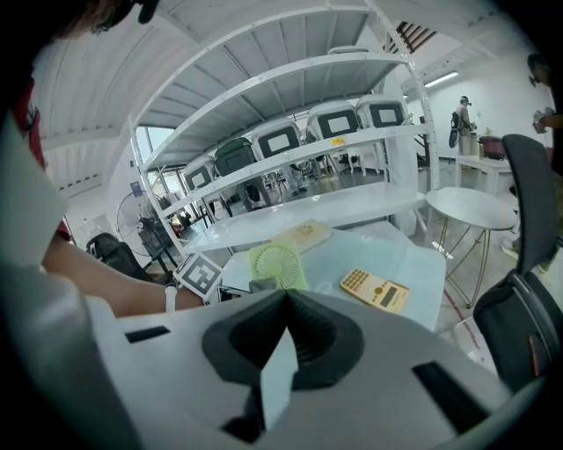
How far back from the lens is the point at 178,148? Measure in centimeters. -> 80.7 centimeters
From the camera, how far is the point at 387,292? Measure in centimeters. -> 22.8 centimeters
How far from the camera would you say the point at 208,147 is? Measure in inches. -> 45.2 inches
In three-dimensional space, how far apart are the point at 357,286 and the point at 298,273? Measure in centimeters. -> 14.6 centimeters
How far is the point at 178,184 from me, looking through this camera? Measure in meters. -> 3.587 meters
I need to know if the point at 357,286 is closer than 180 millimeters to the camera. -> no
